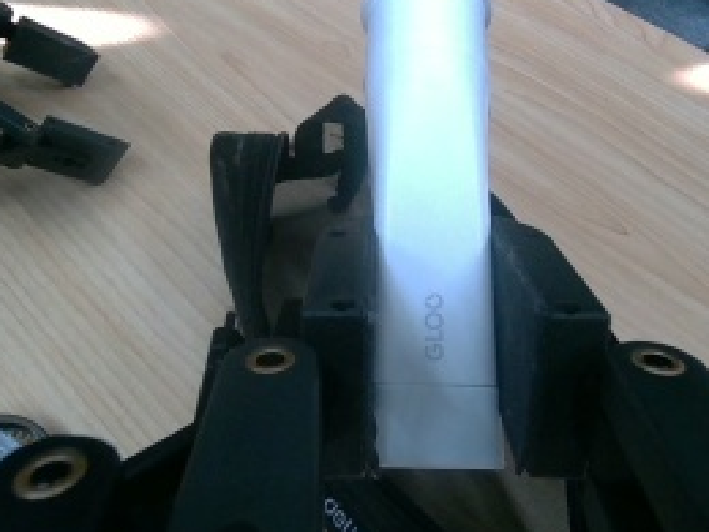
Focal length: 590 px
From this vantage point, how far off is the glue stick at (426, 173) (mm)? Return JSON.
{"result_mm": 109}
Distance of point (391, 405) from the lens (mm)? Return JSON.
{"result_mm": 95}
From point (612, 486), how far is the pouch at (249, 208) (mm)? Return JSON.
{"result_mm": 143}
